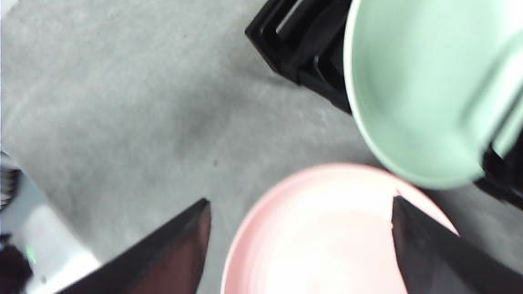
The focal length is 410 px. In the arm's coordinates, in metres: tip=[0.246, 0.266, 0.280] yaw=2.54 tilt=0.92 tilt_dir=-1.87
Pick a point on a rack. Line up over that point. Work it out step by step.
Rack: pixel (297, 26)
Where the gripper would land: (411, 289)
Gap right in the picture ≈ -0.079 m
Gap up in the picture ≈ 0.246 m
Picture right, in the arm's axes = (cos(yaw), sin(yaw)) = (cos(2.54), sin(2.54)) = (-0.824, 0.566)
Picture up, in the arm's axes = (-sin(yaw), cos(yaw)) = (-0.566, -0.824)
Move = gap right × picture right + gap up × picture up = -0.079 × (-0.824, 0.566) + 0.246 × (-0.566, -0.824) = (-0.074, -0.247) m
New position = tip + move = (0.246, 0.266) + (-0.074, -0.247) = (0.172, 0.019) m
Length of the move = √((-0.074)² + (-0.247)²) = 0.258 m
Lined up before moving (within 0.02 m)? 0.258 ≥ 0.02, so no
